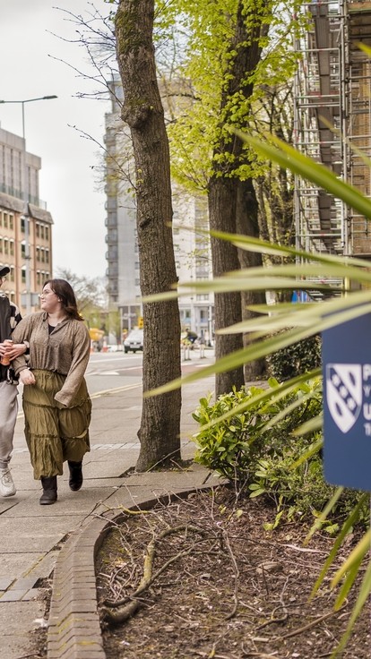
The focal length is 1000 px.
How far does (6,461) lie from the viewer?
7855 mm

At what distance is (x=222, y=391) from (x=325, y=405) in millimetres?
10654

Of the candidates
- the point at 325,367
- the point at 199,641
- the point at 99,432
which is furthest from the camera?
the point at 99,432

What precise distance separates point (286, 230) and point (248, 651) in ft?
75.9

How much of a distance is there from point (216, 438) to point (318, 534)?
3.61 feet

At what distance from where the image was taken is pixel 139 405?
1880 centimetres

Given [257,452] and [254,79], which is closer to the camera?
[257,452]

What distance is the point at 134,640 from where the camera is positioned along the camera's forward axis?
12.8 ft

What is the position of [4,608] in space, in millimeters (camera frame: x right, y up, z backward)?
(-833, -1288, -4637)

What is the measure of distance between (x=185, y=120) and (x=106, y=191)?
681 inches

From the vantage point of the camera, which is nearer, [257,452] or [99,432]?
[257,452]

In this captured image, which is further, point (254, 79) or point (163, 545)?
point (254, 79)

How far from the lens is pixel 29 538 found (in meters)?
6.12

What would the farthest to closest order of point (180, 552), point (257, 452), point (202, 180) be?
point (202, 180) → point (257, 452) → point (180, 552)

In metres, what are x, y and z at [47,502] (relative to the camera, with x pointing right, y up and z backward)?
(-1.01, -1.26, -7.31)

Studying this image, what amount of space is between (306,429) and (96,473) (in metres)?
6.42

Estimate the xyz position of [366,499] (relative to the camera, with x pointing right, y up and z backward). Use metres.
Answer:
(0.62, -0.58, -3.45)

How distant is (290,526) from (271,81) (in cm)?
1088

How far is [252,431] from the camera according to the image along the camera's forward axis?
21.1 ft

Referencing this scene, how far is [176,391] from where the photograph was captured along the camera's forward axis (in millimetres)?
8586

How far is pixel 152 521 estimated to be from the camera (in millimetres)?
5844

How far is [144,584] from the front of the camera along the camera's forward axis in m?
4.48

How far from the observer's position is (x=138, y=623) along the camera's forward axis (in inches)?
162
